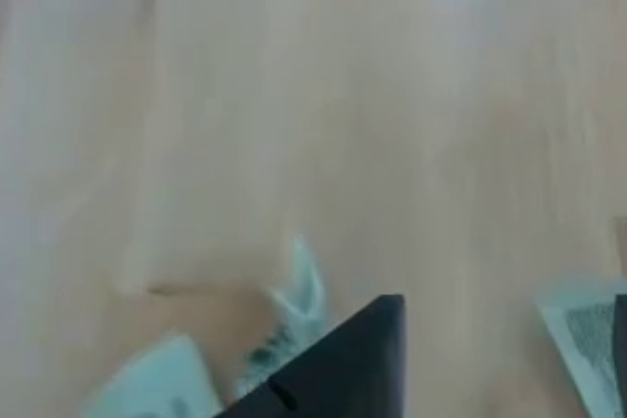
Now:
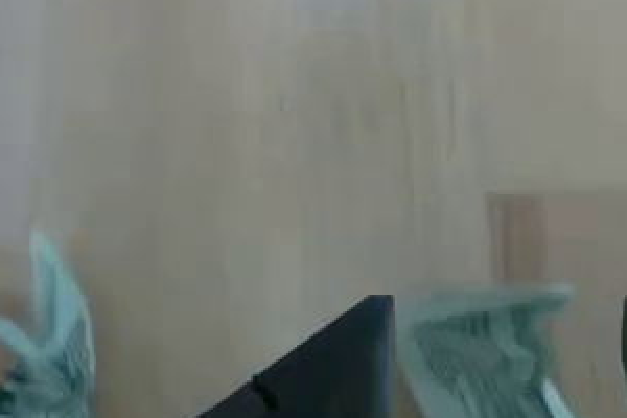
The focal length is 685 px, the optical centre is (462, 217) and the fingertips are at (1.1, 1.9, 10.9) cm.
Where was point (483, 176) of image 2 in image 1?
[610, 204]
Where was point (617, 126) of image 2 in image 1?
out of view
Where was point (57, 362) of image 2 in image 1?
[313, 326]
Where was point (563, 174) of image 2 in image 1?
out of view
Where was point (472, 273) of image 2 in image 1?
[605, 272]
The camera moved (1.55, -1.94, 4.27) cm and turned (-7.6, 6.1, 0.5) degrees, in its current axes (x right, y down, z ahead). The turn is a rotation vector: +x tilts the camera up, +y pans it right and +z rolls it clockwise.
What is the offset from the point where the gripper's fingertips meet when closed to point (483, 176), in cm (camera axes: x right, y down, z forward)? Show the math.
Same point in image 1: (610, 204)
Lens distortion: small
Without the rotation = (610, 204) rotated by (7.6, -6.1, -0.5) degrees = (536, 112)
Parallax in y = 112 − 176 = -64 px
Pixels from centre = 112 − 217 = -105 px
Depth = (focal length × move down − pixels from centre × move ahead) ÷ parallax = (685 × (-1.94) − (-105) × 4.27) ÷ (-64) = (-1328.9 − (-448.35)) ÷ (-64) = -880.55 ÷ (-64) = 13.8 cm
Right of the camera = (x − centre x) × depth ÷ focal length = (483 − 462) × 13.8 ÷ 685 = 0.4 cm
Down from the camera = (y − centre y) × depth ÷ focal length = (176 − 217) × 13.8 ÷ 685 = -0.8 cm
Offset = (right, down, depth) − fingertips = (0.4, -0.8, 13.8) − (1.1, 1.9, 10.9) = (-0.7, -2.7, 2.9) cm
Between the fingers? no
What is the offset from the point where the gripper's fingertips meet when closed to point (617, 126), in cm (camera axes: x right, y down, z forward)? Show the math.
Same point in image 1: out of view, so can't triangulate
Estimated depth ≈ 14.0 cm
Right of the camera = (x − centre x) × depth ÷ focal length = (617 − 462) × 14.0 ÷ 685 = 3.2 cm
Down from the camera = (y − centre y) × depth ÷ focal length = (126 − 217) × 14.0 ÷ 685 = -1.9 cm
Offset = (right, down, depth) − fingertips = (3.2, -1.9, 14.0) − (1.1, 1.9, 10.9) = (2.1, -3.8, 3.1) cm
Between the fingers? no
